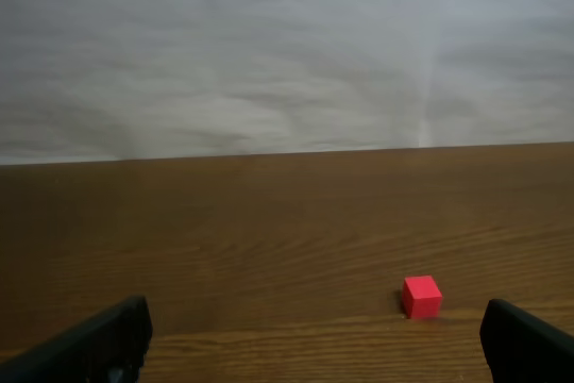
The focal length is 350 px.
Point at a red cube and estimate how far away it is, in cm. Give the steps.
Position in the image: (421, 294)
Edge pixels: (420, 277), (423, 317)
Apparent size = √((423 - 420)² + (317 - 277)²) = 40 px
True size ≈ 3.5 cm
Distance = focal length · true size / apparent size = 350 · 3.5 / 40 = 30.6 cm
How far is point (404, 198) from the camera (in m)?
0.495
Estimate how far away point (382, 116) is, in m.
0.629
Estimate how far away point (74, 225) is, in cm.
44.0
